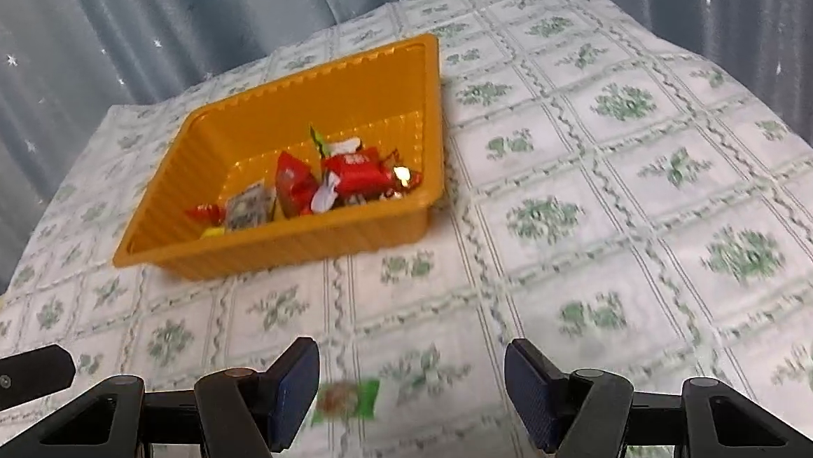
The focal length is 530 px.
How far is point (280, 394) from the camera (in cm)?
9.7
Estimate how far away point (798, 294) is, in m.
0.233
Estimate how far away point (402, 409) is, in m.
0.280
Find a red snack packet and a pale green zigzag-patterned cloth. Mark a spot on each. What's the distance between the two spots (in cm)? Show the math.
Red snack packet: at (294, 186), depth ≈ 38.2 cm
Pale green zigzag-patterned cloth: at (632, 217), depth ≈ 31.8 cm
Difference across the image ≈ 23.1 cm
Depth difference = 38.2 − 31.8 = 6.4 cm
Total distance = √(difference across the image² + depth difference²) = √(23.1² + 6.4²) = 24.0 cm
